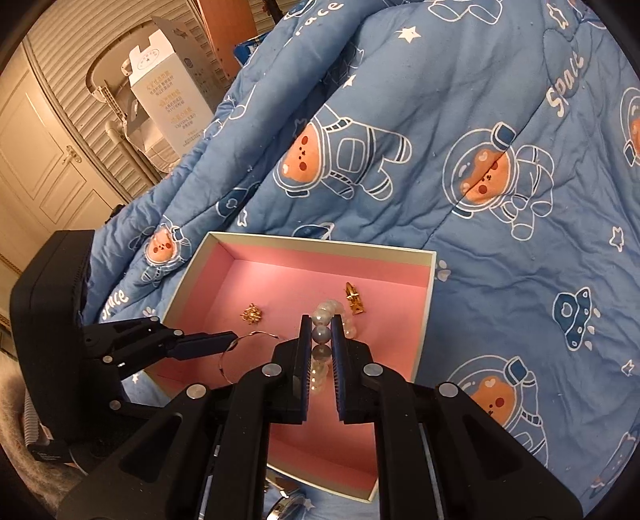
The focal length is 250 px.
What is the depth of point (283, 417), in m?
0.063
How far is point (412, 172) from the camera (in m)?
0.161
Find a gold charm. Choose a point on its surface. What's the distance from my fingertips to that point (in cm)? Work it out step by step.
Where the fingertips would meet: pixel (321, 326), depth ≈ 12.9 cm
Gold charm: pixel (352, 295), depth ≈ 18.7 cm
Ahead = object depth - fingertip depth = 18.7 - 12.9 = 5.8 cm
Right of the fingertips ≈ 2.4 cm
Down from the fingertips ≈ -0.8 cm
Total distance = √(ahead² + right² + down²) = √(5.8² + 2.4² + (-0.8)²) = 6.3 cm
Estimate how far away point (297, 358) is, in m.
0.085
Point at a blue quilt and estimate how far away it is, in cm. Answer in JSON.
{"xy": [476, 132], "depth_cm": 12.6}
